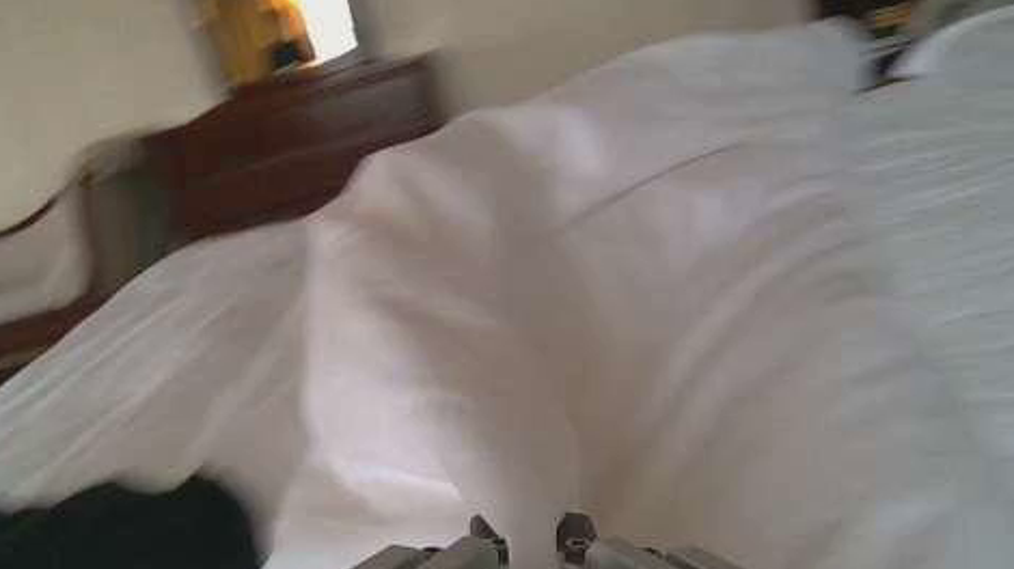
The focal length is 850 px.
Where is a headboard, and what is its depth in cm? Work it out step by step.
Position in the image: (277, 149)
Opposite edges: (167, 181), (436, 104)
Size in pixels = sqrt((436 - 167)^2 + (181 - 104)^2) = 280 px
Real size: about 108.4 cm
Distance = focal length * real size / size in pixels = 850 * 108.4 / 280 = 329.1 cm
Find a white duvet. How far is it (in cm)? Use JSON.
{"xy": [641, 300], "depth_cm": 54.5}
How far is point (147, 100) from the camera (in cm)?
357.5
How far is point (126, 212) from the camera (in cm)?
325.6
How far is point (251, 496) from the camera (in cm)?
67.9
